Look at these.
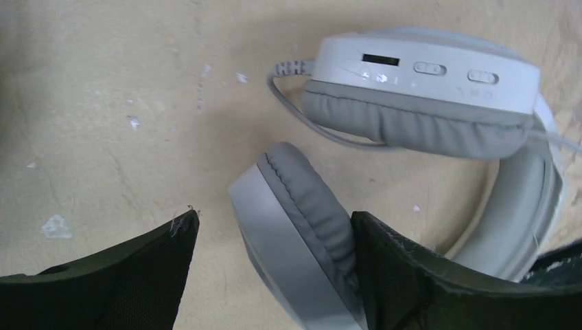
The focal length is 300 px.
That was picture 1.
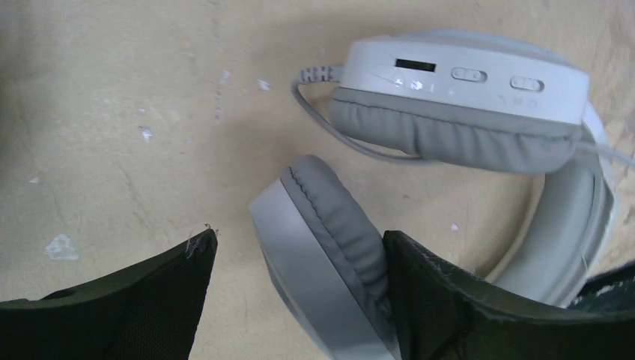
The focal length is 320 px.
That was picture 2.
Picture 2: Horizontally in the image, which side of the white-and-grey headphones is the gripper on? left
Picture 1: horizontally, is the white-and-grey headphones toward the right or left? right
